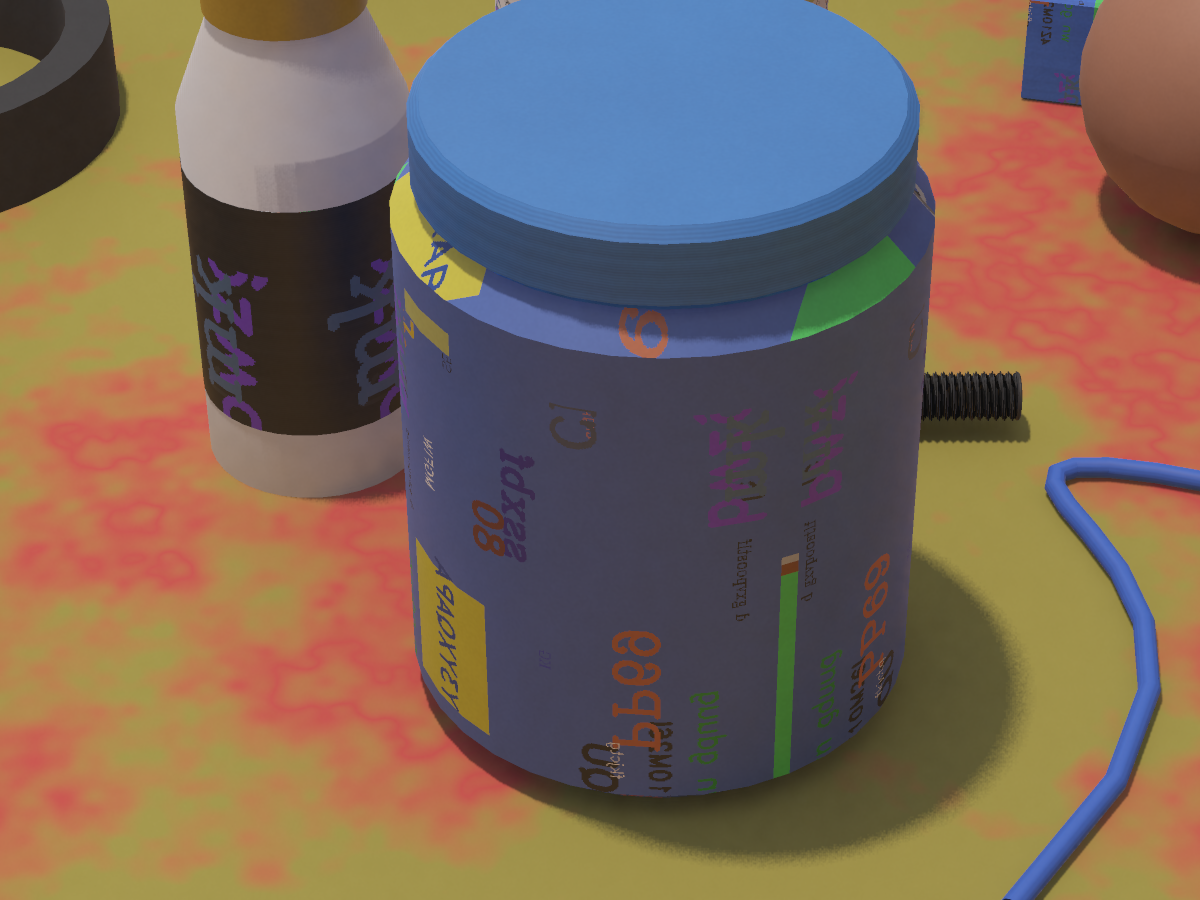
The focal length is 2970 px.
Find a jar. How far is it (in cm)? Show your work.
Location: (661, 384)
Edges: (400, 399), (922, 399)
Apparent span = 922 - 400 = 522 px
Physical span ≈ 8.5 cm
Distance = focal length × physical span / apparent span = 2970 × 8.5 / 522 = 48.4 cm
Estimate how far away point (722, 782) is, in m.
0.498
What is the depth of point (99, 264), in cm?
64.0
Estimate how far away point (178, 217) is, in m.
0.655
